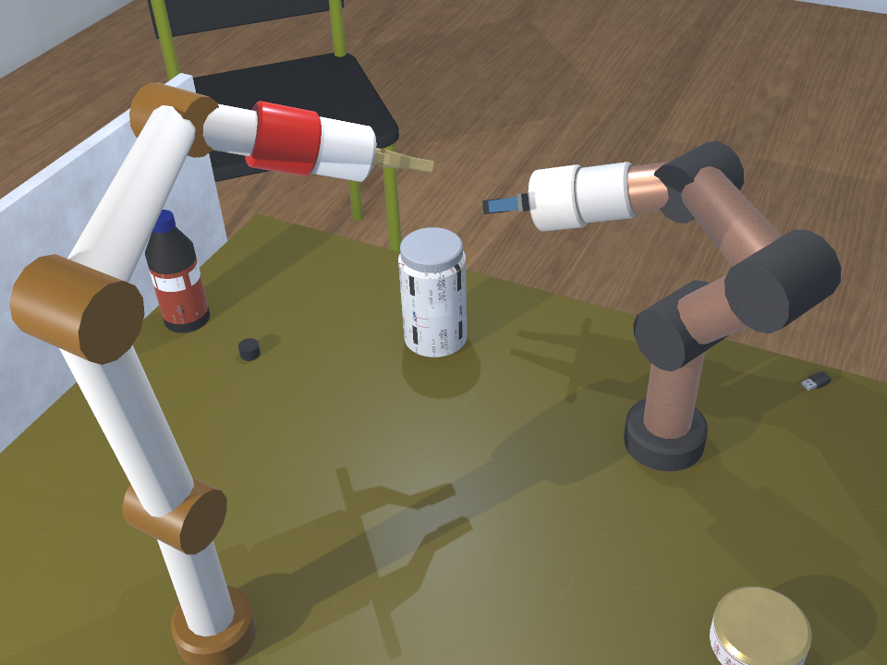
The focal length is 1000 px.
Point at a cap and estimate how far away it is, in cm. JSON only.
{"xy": [249, 349], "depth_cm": 122.4}
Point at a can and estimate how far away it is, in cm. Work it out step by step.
Pixel: (759, 629)
Edge pixels: (711, 625), (809, 625)
Size in the image = 809 - 711 = 98 px
Physical size ~ 8.6 cm
Depth = focal length * physical size / size in the image = 1000 * 8.6 / 98 = 87.8 cm
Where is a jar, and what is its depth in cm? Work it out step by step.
Pixel: (433, 292)
Edge pixels: (430, 227), (435, 356)
Size in the image = sqrt((435 - 430)**2 + (356 - 227)**2) = 129 px
Physical size ~ 15.8 cm
Depth = focal length * physical size / size in the image = 1000 * 15.8 / 129 = 122.5 cm
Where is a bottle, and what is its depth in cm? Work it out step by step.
Pixel: (176, 276)
Edge pixels: (151, 277), (198, 265)
Size in the image = sqrt((198 - 151)**2 + (277 - 265)**2) = 49 px
Physical size ~ 5.7 cm
Depth = focal length * physical size / size in the image = 1000 * 5.7 / 49 = 116.3 cm
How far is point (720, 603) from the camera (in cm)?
91.4
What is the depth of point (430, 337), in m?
1.197
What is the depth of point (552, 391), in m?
1.175
